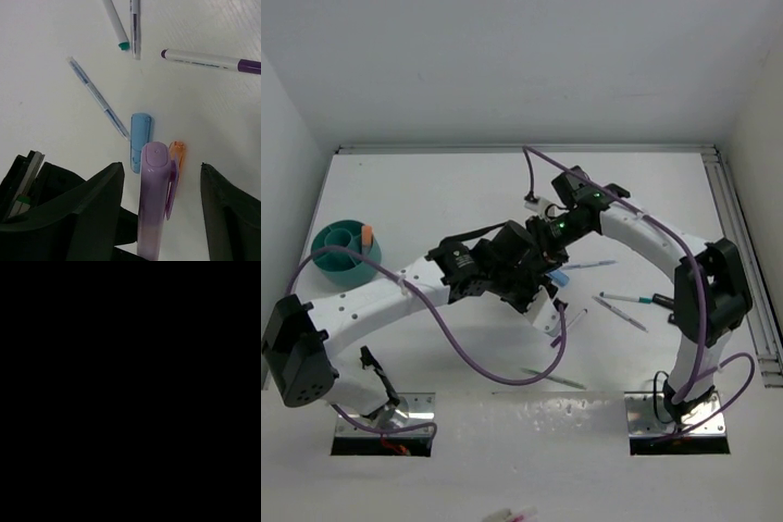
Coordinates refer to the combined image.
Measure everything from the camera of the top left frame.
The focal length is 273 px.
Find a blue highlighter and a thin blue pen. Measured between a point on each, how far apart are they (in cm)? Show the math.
Blue highlighter: at (139, 139), depth ≈ 35.8 cm
Thin blue pen: at (96, 97), depth ≈ 38.9 cm
Offset in the image plane ≈ 8.9 cm
Depth offset = 38.9 − 35.8 = 3.1 cm
Distance = √(offset in the image plane² + depth offset²) = √(8.9² + 3.1²) = 9.4 cm
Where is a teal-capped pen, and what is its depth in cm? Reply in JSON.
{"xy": [108, 8], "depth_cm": 34.0}
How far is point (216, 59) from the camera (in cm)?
29.3
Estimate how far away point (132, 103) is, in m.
0.364
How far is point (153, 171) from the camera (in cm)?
14.6
